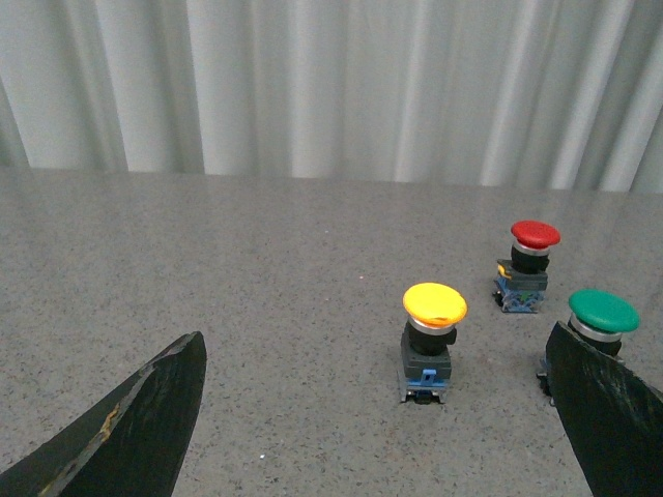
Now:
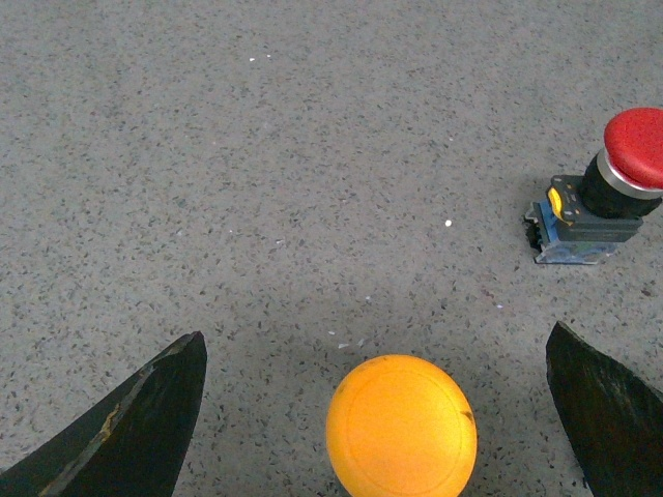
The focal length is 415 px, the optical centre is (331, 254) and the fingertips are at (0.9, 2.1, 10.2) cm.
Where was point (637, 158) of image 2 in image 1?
[529, 236]
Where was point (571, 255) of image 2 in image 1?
[520, 304]
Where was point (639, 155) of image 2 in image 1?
[529, 235]
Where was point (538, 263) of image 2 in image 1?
[504, 312]
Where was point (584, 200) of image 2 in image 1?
[514, 267]
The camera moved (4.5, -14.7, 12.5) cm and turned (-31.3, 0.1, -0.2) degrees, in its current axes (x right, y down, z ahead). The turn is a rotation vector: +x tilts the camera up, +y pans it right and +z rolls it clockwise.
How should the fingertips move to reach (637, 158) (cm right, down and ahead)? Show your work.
Match in image 1: (529, 236)
Lens distortion: small
Corrected for the turn = (529, 236) rotated by (31.3, -0.1, 0.2) degrees = (568, -23)
Disparity in y = -23 − 158 = -181 px
Pixels from centre = -23 − 254 = -277 px
Depth = (focal length × move down − pixels from centre × move ahead) ÷ disparity = (415 × (-14.7) − (-277) × 12.5) ÷ (-181) = (-6100.5 − (-3462.5)) ÷ (-181) = -2638 ÷ (-181) = 14.6 cm
Right of the camera = (x − centre x) × depth ÷ focal length = (637 − 331) × 14.6 ÷ 415 = 10.8 cm
Down from the camera = (y − centre y) × depth ÷ focal length = (158 − 254) × 14.6 ÷ 415 = -3.4 cm
From the fingertips = (right, down, depth) − fingertips = (10.8, -3.4, 14.6) − (0.9, 2.1, 10.2) = (9.9, -5.5, 4.4) cm
Between the fingers? no
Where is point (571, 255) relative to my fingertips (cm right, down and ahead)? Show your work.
Match in image 1: (520, 304)
Lens distortion: small
Corrected for the turn = (520, 304) rotated by (31.3, -0.1, 0.2) degrees = (536, 66)
Disparity in y = 66 − 255 = -189 px
Pixels from centre = 66 − 254 = -188 px
Depth = (focal length × move down − pixels from centre × move ahead) ÷ disparity = (415 × (-14.7) − (-188) × 12.5) ÷ (-189) = (-6100.5 − (-2350)) ÷ (-189) = -3750.5 ÷ (-189) = 19.8 cm
Right of the camera ≈ 11.6 cm
Down from the camera ≈ 0.0 cm
From the fingertips = (right, down, depth) − fingertips = (11.6, 0.0, 19.8) − (0.9, 2.1, 10.2) = (10.7, -2.1, 9.6) cm
Between the fingers? no
